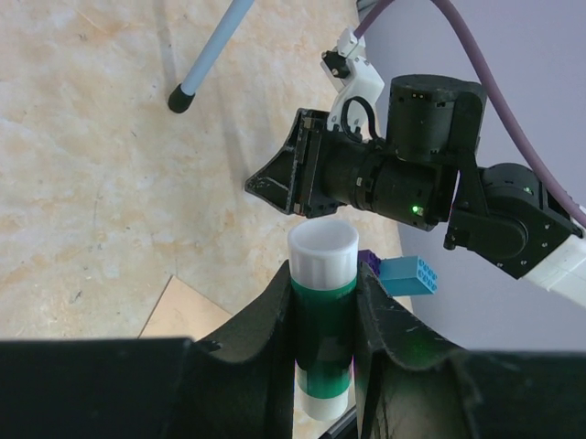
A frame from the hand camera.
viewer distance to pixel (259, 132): 49 cm
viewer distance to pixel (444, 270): 77 cm
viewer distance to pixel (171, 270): 37 cm
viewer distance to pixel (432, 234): 78 cm
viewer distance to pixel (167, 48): 40 cm
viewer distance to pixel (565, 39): 62 cm
